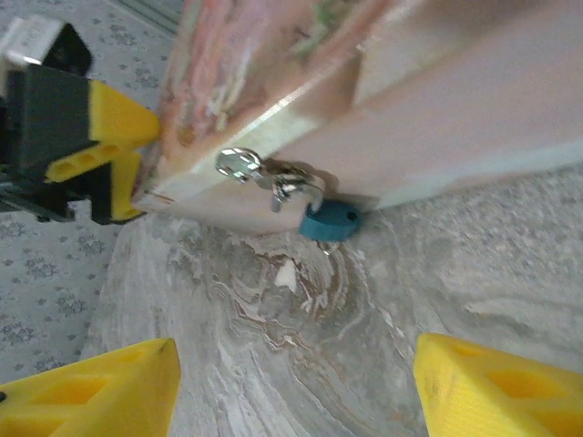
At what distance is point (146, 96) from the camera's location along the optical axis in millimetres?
703

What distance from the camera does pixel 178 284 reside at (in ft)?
1.125

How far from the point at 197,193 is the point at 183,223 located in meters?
0.218

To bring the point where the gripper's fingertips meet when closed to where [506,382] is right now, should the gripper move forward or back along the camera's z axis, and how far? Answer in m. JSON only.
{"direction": "back", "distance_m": 0.021}

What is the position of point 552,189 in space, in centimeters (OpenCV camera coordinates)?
(8.4, -0.9, 11.4)

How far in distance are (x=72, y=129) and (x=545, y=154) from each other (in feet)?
0.620

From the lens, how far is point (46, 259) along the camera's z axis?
0.612 m

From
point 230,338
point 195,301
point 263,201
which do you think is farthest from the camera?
point 195,301

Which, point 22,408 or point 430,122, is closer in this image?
point 22,408

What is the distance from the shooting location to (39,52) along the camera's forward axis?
0.208 m

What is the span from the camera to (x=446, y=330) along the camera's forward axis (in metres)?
0.128

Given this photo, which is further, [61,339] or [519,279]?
[61,339]

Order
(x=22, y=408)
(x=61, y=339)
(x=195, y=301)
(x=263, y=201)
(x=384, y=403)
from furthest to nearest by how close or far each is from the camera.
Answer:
(x=61, y=339), (x=195, y=301), (x=263, y=201), (x=384, y=403), (x=22, y=408)

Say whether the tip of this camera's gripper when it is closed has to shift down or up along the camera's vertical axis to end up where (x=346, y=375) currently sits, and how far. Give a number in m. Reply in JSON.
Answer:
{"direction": "down", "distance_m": 0.034}

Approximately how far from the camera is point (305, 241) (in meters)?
0.207

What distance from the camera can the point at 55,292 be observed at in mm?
619

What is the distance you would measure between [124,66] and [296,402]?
70.7cm

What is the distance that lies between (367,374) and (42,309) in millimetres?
661

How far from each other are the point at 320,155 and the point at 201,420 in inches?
8.34

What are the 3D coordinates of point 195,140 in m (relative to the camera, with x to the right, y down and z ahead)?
(-0.041, -0.033, 0.150)

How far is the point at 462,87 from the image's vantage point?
86 millimetres

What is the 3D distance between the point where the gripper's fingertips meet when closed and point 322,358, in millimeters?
85

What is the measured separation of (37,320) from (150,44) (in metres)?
0.548

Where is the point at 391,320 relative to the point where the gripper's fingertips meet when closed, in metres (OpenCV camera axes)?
(0.040, 0.007, 0.054)

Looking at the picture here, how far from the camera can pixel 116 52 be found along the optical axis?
26.11 inches

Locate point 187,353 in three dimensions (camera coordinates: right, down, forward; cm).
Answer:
(-8.6, 11.0, 28.7)

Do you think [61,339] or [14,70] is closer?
[14,70]
